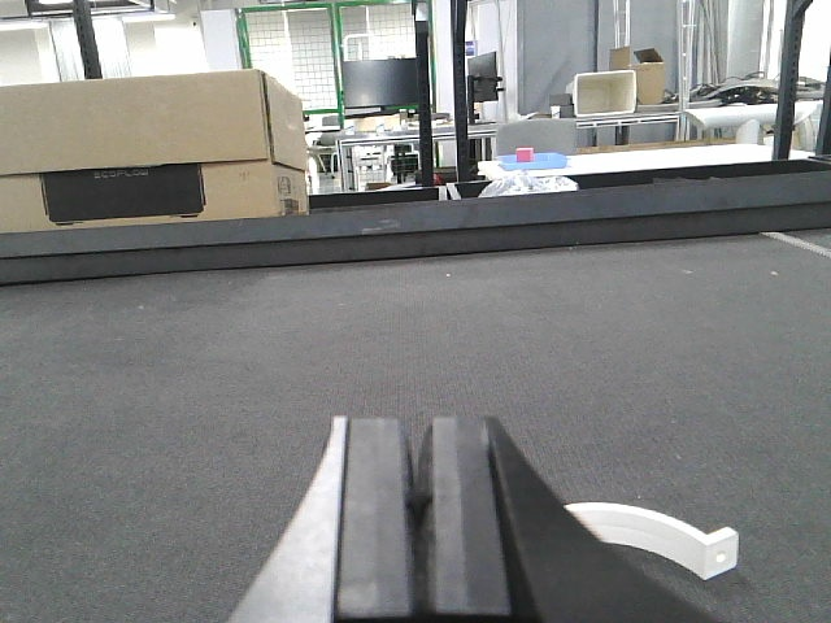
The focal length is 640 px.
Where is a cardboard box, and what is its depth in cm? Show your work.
Position in the image: (214, 191)
Edges: (151, 167), (154, 223)
Size in pixels = √((154 − 151)² + (223 − 167)²) = 56 px
Real size ≈ 8.4 cm
Distance = focal length × real size ÷ size in pixels = 640 × 8.4 ÷ 56 = 96.0 cm
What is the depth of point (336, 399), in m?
0.54
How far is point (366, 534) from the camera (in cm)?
8.3
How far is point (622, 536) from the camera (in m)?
0.35
